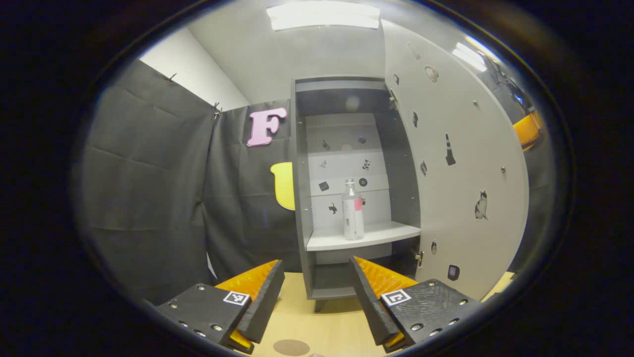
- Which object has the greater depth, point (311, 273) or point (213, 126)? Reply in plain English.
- That would be point (213, 126).
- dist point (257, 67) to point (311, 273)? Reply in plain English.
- Approximately 284.4 cm.
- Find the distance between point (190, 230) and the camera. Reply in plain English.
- Approximately 72.4 cm.
